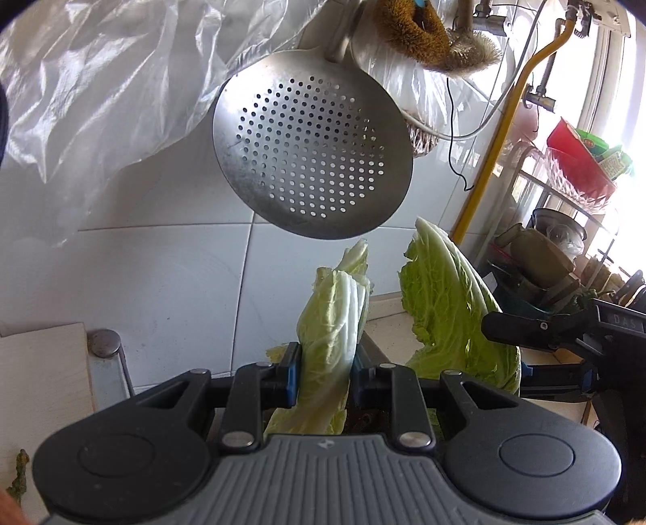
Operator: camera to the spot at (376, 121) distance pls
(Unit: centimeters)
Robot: 26 centimeters
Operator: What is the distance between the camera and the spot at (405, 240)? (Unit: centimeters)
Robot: 47 centimeters
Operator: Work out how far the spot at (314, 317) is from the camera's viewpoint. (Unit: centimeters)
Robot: 12 centimeters
